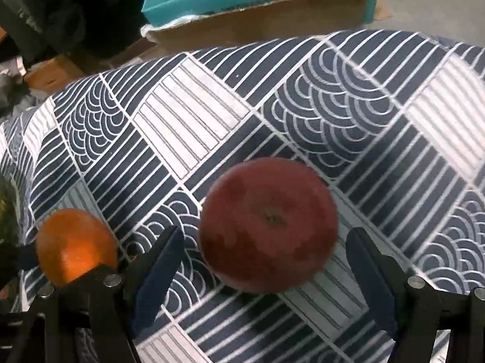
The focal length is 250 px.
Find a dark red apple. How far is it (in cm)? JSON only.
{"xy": [267, 229], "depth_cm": 10.0}
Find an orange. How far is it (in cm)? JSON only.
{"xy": [72, 243], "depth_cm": 11.6}
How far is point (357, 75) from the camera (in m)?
0.16
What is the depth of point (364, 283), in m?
0.09
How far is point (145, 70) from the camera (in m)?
0.19
